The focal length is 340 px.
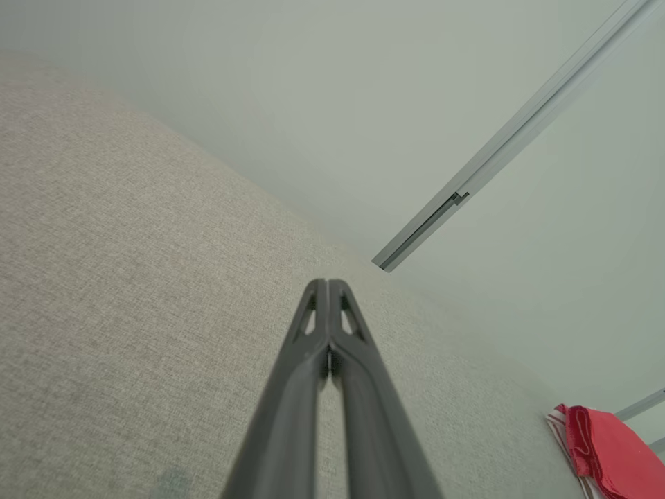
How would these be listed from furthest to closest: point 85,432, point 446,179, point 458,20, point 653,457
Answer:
point 446,179, point 458,20, point 653,457, point 85,432

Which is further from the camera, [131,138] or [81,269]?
[131,138]

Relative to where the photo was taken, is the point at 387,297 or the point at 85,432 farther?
the point at 387,297

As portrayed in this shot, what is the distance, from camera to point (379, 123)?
65.9 centimetres

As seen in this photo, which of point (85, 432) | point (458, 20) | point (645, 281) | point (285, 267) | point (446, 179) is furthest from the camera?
point (645, 281)

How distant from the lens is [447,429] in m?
0.29

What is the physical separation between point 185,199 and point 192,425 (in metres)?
0.20

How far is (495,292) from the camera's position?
0.86 metres

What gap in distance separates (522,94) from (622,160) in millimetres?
272

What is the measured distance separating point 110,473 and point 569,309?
1.03 meters

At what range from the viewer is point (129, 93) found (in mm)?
628

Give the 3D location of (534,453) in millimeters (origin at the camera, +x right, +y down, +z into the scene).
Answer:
(230, 232, 362)

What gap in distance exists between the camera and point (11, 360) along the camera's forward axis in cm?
14.2

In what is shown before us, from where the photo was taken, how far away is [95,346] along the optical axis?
168mm

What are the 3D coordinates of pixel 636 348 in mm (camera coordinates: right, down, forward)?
(881, 287, 923)

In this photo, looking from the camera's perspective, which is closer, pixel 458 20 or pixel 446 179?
pixel 458 20

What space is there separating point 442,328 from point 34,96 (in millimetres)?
504

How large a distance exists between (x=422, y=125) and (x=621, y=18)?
371 mm

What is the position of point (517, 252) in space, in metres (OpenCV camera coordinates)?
(0.443, 0.008, 0.797)

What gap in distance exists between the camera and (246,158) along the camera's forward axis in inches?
27.24

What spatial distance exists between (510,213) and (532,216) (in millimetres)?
52

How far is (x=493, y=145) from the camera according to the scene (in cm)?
68.0

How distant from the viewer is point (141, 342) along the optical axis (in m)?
0.18
